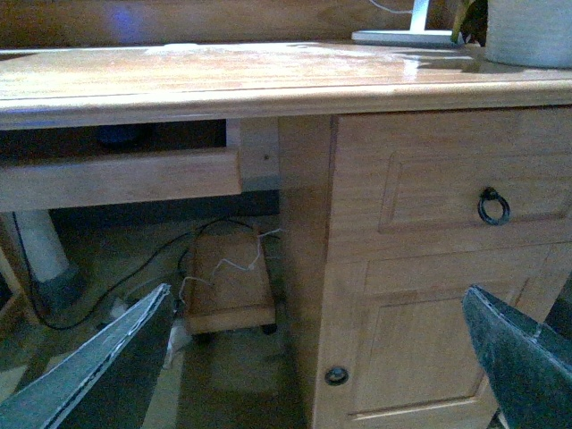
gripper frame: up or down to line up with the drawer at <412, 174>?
Down.
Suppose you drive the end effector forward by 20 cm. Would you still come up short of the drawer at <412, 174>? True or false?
True.
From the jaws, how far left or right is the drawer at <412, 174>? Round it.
13 cm to the right.
